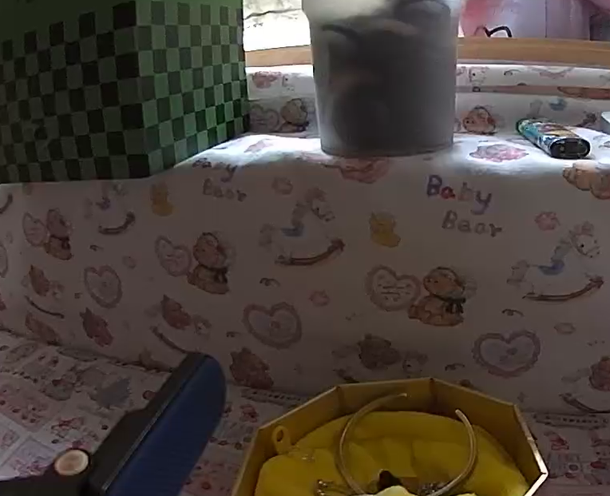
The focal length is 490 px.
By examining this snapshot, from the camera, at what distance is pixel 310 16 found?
238 millimetres

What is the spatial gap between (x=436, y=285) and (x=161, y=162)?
16.1 cm

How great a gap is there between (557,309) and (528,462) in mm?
88

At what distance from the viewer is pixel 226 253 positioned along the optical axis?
10.82 inches

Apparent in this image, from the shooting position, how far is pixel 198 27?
0.28 meters

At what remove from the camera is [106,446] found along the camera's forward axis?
0.08m

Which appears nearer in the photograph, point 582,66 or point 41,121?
point 41,121

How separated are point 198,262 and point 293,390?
0.10 m

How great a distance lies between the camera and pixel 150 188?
27.7 cm

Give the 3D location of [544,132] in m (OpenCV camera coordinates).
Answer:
(0.124, -0.061, 0.230)

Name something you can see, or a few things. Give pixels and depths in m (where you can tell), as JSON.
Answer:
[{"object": "green checkered tissue box", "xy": [110, 69], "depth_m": 0.233}, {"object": "gold bangle", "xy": [408, 423]}, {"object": "lighter", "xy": [553, 138], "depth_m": 0.214}]

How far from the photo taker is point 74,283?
1.089 ft

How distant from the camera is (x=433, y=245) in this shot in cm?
22.9

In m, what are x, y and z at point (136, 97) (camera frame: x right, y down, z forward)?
(-0.090, -0.074, 0.235)

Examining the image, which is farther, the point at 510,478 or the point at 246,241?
the point at 246,241

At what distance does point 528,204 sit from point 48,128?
0.890 feet

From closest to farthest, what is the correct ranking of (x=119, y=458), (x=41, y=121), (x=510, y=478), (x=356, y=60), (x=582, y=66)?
(x=119, y=458)
(x=510, y=478)
(x=356, y=60)
(x=41, y=121)
(x=582, y=66)

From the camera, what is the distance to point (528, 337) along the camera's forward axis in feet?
0.77
